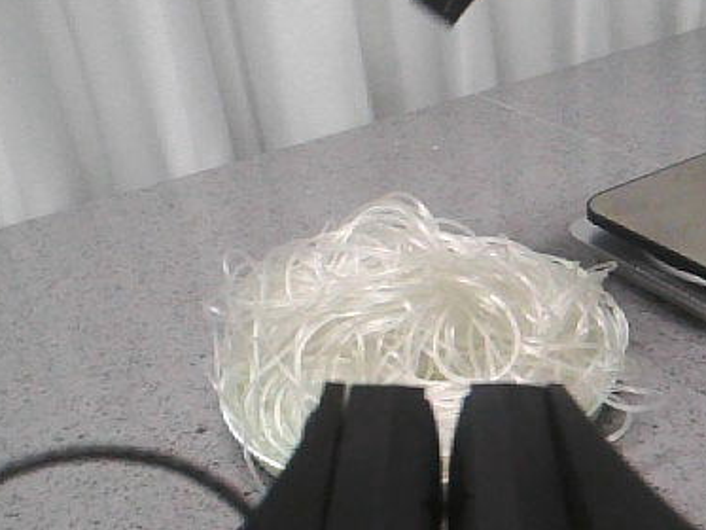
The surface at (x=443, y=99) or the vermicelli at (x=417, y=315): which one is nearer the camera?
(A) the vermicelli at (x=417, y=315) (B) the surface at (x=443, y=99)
A
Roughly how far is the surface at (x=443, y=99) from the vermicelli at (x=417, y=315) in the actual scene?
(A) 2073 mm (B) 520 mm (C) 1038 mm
B
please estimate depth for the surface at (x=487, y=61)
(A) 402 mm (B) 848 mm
B
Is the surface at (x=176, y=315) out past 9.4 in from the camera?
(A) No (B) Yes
B
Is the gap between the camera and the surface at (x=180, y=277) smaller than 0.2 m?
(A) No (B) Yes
A
